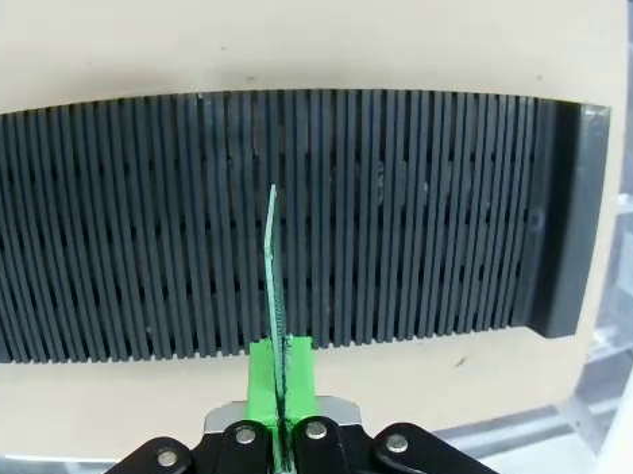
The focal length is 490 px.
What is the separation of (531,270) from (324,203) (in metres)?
0.17

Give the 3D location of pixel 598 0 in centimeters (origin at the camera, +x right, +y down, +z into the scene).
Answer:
(22.4, -18.8, 31.0)

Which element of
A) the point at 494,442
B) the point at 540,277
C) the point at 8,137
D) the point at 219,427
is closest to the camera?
the point at 219,427

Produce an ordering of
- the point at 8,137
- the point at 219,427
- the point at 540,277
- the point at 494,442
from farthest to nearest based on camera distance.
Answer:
the point at 494,442, the point at 540,277, the point at 8,137, the point at 219,427

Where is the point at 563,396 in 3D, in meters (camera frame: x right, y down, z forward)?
(0.250, 0.160, 0.433)

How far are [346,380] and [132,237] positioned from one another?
0.650 feet

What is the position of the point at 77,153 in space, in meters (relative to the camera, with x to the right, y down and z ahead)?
(-0.147, -0.052, 0.274)

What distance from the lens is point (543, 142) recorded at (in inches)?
12.46

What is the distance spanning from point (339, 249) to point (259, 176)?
71mm

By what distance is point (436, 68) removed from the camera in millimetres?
311

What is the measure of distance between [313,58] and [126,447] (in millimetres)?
343

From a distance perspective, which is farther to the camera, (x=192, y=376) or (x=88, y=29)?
(x=192, y=376)

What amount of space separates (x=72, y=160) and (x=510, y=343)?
37.0 cm

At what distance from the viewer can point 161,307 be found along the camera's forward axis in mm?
312

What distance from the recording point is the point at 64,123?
0.27 m

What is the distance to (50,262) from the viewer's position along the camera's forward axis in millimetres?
289

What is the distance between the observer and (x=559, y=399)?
1.417 feet

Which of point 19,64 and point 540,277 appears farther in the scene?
point 540,277

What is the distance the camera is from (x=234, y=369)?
0.36 meters

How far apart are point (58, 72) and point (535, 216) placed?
1.129 ft

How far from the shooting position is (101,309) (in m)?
0.31

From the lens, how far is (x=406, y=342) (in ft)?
1.23
